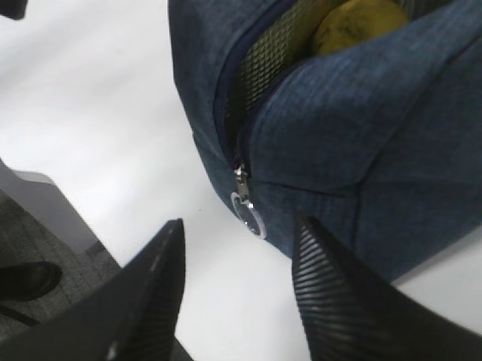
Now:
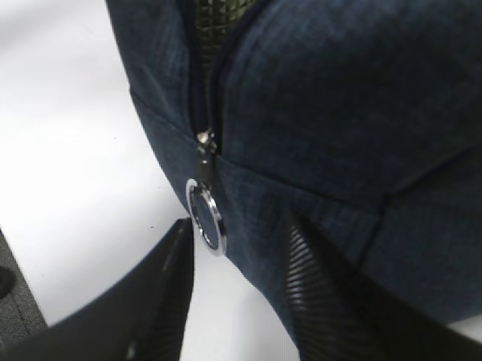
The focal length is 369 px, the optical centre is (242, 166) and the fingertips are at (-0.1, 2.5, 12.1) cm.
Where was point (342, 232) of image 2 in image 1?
[338, 214]
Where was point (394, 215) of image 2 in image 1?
[365, 195]
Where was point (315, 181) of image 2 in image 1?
[311, 185]
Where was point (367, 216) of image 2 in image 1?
[350, 199]
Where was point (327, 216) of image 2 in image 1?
[326, 206]
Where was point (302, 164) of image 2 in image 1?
[301, 176]
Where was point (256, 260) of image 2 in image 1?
[289, 238]
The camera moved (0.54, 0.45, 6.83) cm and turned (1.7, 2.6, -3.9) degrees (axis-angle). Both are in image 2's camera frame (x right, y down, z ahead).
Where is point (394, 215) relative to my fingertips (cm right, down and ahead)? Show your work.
Match in image 1: (365, 195)
Lens distortion: small
Corrected for the turn = (365, 195) rotated by (-1.7, -2.6, 3.9) degrees = (344, 213)
Disparity in x = 344 − 394 = -50 px
Pixels from centre = 344 − 242 = 102 px
Depth = (focal length × move right − pixels from centre × move ahead) ÷ disparity = (369 × 0.54 − 102 × 6.83) ÷ (-50) = (199.26 − 696.66) ÷ (-50) = -497.4 ÷ (-50) = 9.9 cm
Right of the camera = (x − centre x) × depth ÷ focal length = (394 − 242) × 9.9 ÷ 369 = 4.1 cm
Down from the camera = (y − centre y) × depth ÷ focal length = (215 − 166) × 9.9 ÷ 369 = 1.3 cm
From the fingertips = (right, down, depth) − fingertips = (4.1, 1.3, 9.9) − (-0.1, 2.5, 12.1) = (4.2, -1.2, -2.2) cm
Between the fingers? no
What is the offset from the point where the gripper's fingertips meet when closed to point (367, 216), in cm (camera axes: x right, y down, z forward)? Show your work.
Match in image 1: (350, 199)
Lens distortion: small
Corrected for the turn = (350, 199) rotated by (-1.7, -2.6, 3.9) degrees = (330, 216)
Disparity in x = 330 − 367 = -37 px
Pixels from centre = 330 − 242 = 88 px
Depth = (focal length × move right − pixels from centre × move ahead) ÷ disparity = (369 × 0.54 − 88 × 6.83) ÷ (-37) = (199.26 − 601.04) ÷ (-37) = -401.78 ÷ (-37) = 10.9 cm
Right of the camera = (x − centre x) × depth ÷ focal length = (367 − 242) × 10.9 ÷ 369 = 3.7 cm
Down from the camera = (y − centre y) × depth ÷ focal length = (216 − 166) × 10.9 ÷ 369 = 1.5 cm
From the fingertips = (right, down, depth) − fingertips = (3.7, 1.5, 10.9) − (-0.1, 2.5, 12.1) = (3.8, -1.0, -1.2) cm
Between the fingers? maybe
